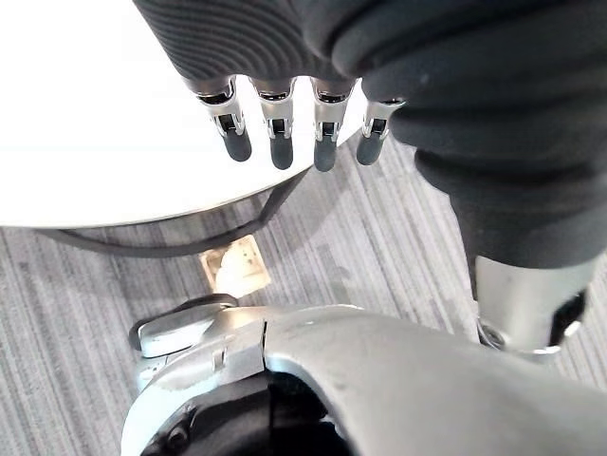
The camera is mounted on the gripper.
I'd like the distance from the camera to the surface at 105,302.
about 51.8 cm
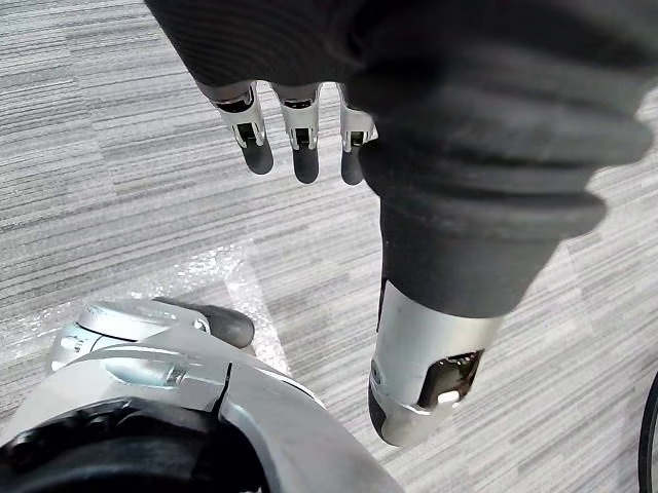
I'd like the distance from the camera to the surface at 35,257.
about 43.3 cm
